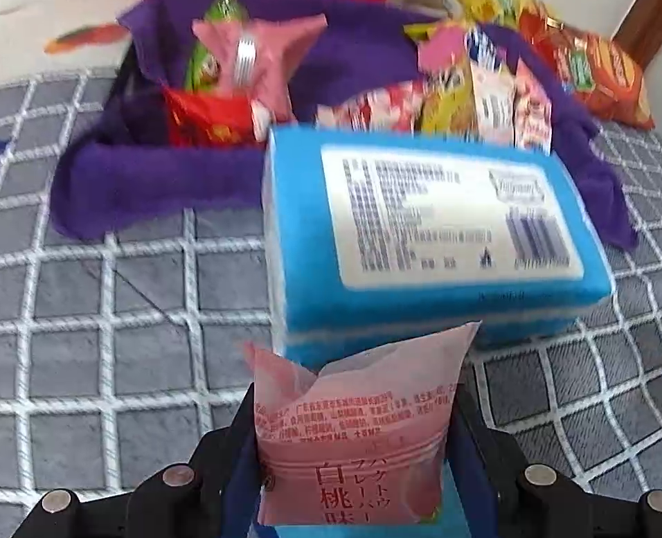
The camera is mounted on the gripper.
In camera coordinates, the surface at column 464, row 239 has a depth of 0.16 m.
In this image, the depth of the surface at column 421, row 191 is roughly 0.17 m.
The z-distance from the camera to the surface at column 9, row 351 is 0.15 m.
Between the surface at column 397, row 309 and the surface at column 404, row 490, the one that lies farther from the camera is the surface at column 397, row 309.
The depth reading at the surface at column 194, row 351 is 0.17 m.
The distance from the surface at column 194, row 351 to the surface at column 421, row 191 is 0.12 m.
